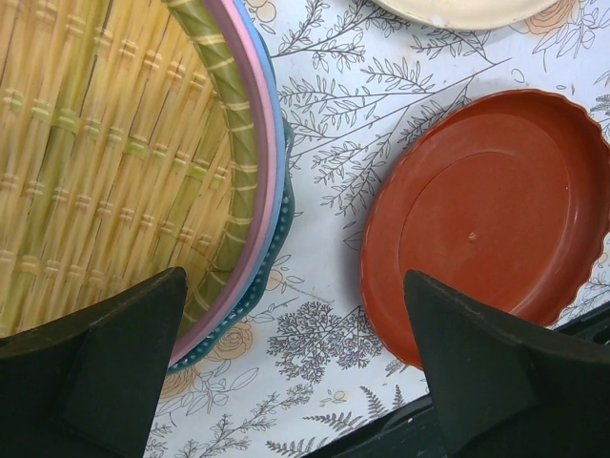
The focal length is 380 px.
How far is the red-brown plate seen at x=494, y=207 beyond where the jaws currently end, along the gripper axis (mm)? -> 78
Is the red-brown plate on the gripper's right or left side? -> right
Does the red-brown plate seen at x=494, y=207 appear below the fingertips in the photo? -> no
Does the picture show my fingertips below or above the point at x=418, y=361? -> above
